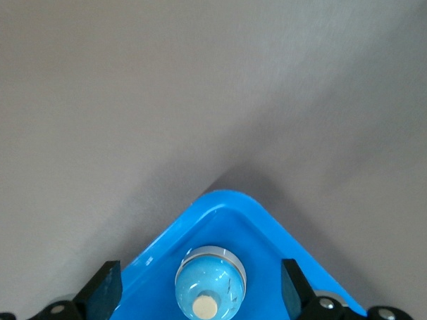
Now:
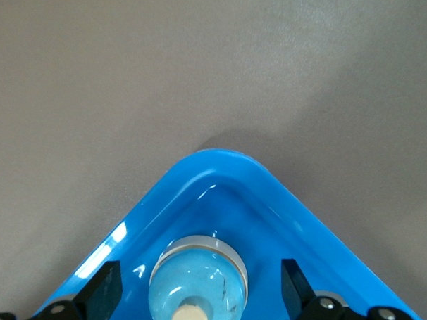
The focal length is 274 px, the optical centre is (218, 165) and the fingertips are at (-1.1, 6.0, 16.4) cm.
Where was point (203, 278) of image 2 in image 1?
[214, 277]
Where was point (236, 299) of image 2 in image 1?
[237, 293]
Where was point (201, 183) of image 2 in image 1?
[214, 212]
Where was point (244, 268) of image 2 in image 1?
[243, 270]
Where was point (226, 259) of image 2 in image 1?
[230, 264]
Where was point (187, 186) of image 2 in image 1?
[204, 215]
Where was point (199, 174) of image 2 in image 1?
[214, 207]
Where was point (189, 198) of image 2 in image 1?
[205, 221]
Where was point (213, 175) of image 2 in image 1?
[223, 207]
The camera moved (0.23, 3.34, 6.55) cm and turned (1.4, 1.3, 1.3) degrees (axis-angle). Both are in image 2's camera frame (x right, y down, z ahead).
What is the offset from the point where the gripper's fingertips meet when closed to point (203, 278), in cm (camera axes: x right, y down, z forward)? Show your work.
In image 1: (214, 277)
Lens distortion: small
With the camera's turn undone = (214, 277) rotated by (-1.4, -1.3, -1.3) degrees = (210, 285)
Parallax in x = 210 − 203 = 7 px, too small to triangulate
Depth ≈ 15.2 cm
Right of the camera = (x − centre x) × depth ÷ focal length = (203 − 218) × 15.2 ÷ 274 = -0.8 cm
Down from the camera = (y − centre y) × depth ÷ focal length = (278 − 165) × 15.2 ÷ 274 = 6.3 cm
Offset = (right, down, depth) − fingertips = (-0.8, 6.3, 15.2) − (-1.1, 6.0, 16.4) = (0.3, 0.3, -1.2) cm
If I closed now, would that point be between the fingertips? yes
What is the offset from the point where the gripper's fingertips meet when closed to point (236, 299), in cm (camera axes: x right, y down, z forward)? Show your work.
In image 1: (237, 293)
Lens distortion: small
With the camera's turn undone = (237, 293) rotated by (-1.4, -1.3, -1.3) degrees = (234, 301)
Parallax in x = 234 − 236 = -2 px, too small to triangulate
Depth ≈ 15.4 cm
Right of the camera = (x − centre x) × depth ÷ focal length = (236 − 218) × 15.4 ÷ 274 = 1.0 cm
Down from the camera = (y − centre y) × depth ÷ focal length = (299 − 165) × 15.4 ÷ 274 = 7.5 cm
Offset = (right, down, depth) − fingertips = (1.0, 7.5, 15.4) − (-1.1, 6.0, 16.4) = (2.1, 1.5, -1.0) cm
If I closed now, would that point be between the fingertips? maybe
